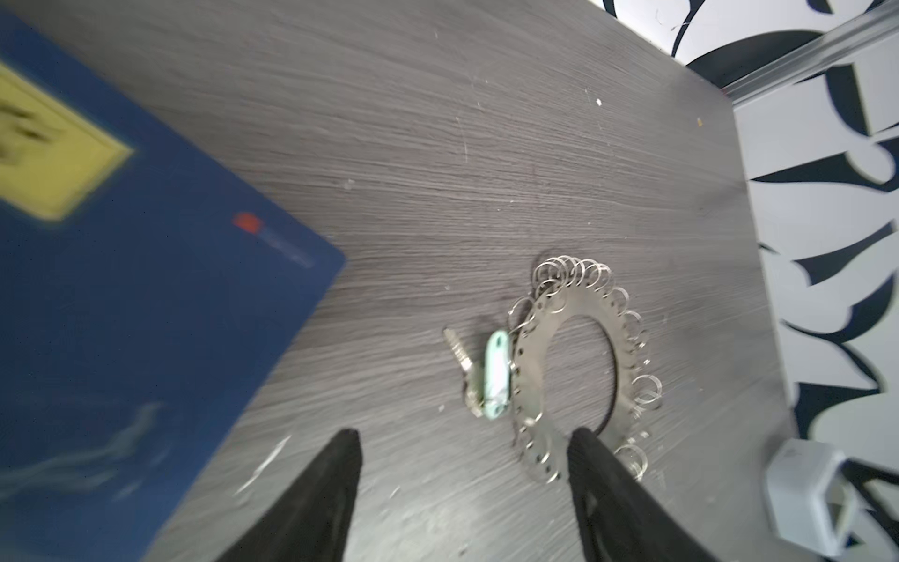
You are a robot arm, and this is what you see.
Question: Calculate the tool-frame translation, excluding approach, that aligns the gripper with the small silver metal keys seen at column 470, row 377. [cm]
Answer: It's 0.8 centimetres to the right and 5.0 centimetres down in the gripper's frame.

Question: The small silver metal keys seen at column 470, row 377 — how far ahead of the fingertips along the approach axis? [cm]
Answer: 7.9 centimetres more.

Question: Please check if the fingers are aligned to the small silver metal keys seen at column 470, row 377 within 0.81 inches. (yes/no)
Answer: no

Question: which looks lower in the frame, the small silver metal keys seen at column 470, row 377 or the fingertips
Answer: In the frame, the fingertips appear lower than the small silver metal keys seen at column 470, row 377.

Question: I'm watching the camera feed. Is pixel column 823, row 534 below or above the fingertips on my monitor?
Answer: Pixel column 823, row 534 appears below the fingertips in the picture.

